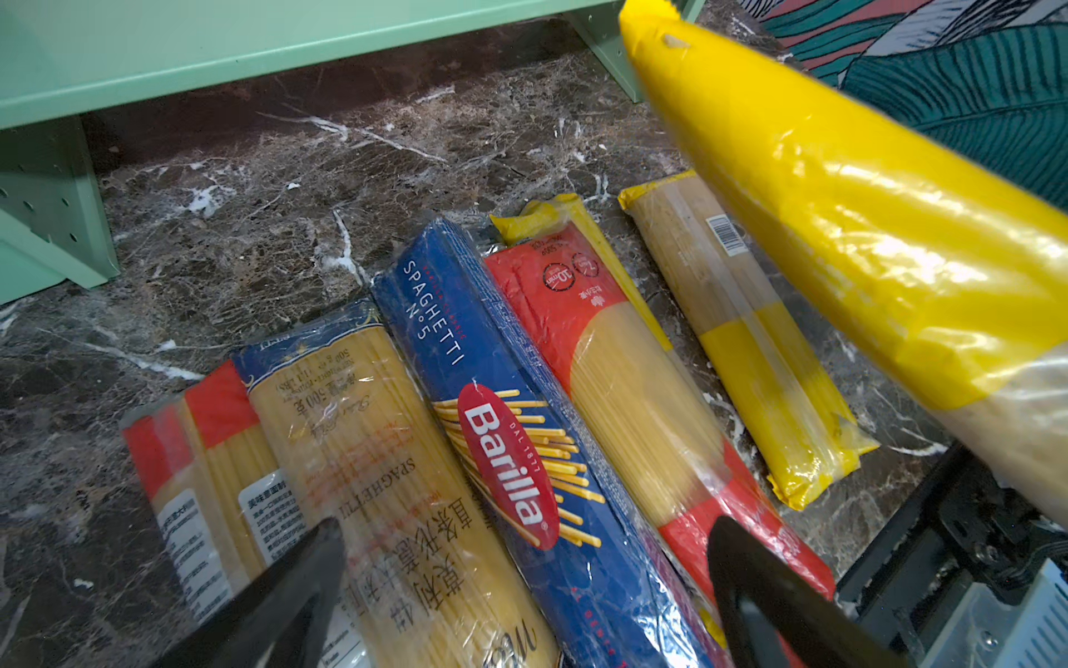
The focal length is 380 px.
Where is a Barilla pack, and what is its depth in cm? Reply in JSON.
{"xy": [520, 440], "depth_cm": 18.8}
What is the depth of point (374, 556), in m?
0.175
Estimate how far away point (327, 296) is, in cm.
28.1
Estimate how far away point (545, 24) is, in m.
0.448
